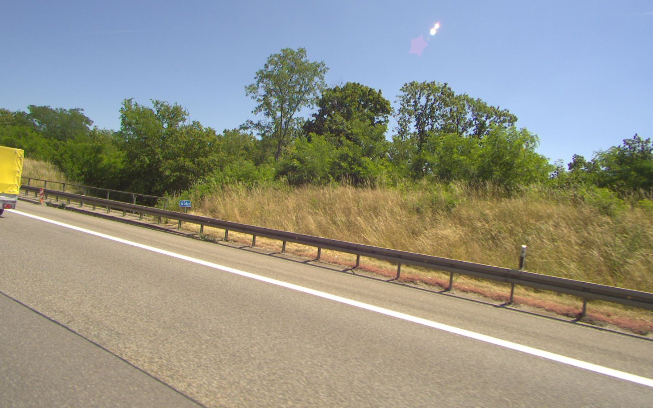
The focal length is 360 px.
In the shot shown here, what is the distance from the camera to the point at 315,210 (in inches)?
592

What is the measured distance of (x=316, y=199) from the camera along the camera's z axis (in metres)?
15.6

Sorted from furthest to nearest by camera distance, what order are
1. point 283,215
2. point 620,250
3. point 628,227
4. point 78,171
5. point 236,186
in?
1. point 78,171
2. point 236,186
3. point 283,215
4. point 628,227
5. point 620,250

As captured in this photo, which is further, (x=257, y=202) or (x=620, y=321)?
(x=257, y=202)

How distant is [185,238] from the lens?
1295cm

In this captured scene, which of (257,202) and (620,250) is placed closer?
(620,250)

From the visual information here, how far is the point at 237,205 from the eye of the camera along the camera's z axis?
16551 millimetres

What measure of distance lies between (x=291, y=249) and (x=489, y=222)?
6783 millimetres

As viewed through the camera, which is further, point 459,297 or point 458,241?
point 458,241

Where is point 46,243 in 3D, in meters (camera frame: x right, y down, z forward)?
(-6.61, 0.89, 8.37)

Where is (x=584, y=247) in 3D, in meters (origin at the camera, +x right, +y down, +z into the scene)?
(7.46, 1.20, 10.38)

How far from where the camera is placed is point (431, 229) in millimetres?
12144

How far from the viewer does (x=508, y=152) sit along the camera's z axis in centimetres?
1522

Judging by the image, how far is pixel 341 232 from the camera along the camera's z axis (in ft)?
42.8

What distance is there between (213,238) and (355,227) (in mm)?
5127

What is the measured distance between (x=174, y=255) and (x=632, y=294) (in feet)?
33.5

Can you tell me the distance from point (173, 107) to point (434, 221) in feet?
105

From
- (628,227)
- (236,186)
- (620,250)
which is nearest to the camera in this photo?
(620,250)

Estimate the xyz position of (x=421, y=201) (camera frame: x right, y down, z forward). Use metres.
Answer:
(3.69, -0.09, 13.88)

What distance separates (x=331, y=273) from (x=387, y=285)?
1532mm

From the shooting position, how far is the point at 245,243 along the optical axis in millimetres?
12694

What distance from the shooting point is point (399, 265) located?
9.43m

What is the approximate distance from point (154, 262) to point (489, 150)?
1472 cm
